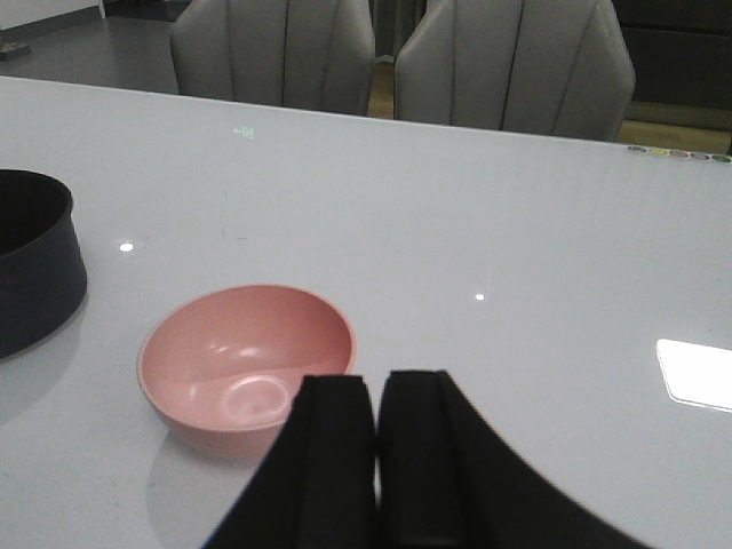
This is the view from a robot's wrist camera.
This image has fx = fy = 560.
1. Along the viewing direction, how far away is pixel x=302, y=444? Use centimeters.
9.6 centimeters
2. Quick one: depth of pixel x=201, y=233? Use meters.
0.576 meters
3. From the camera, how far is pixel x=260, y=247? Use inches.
22.0 inches
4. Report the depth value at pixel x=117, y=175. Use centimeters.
68.1 centimeters
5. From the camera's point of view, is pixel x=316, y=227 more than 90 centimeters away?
No
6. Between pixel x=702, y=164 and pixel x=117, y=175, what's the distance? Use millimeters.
756 millimeters
